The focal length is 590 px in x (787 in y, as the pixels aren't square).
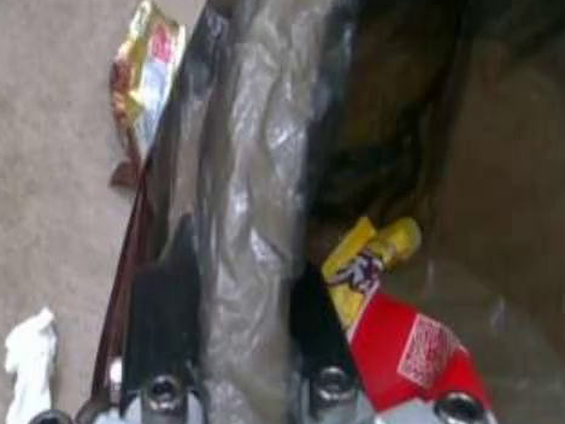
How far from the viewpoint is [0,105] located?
0.578 metres

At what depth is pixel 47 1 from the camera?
0.675 m

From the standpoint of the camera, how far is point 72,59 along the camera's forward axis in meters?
0.639

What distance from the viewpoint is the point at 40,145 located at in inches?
22.33

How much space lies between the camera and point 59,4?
0.680 m

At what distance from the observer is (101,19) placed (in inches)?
26.88

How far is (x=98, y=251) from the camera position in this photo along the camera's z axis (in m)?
0.526

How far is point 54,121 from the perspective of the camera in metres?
0.588

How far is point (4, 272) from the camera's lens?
1.609 feet
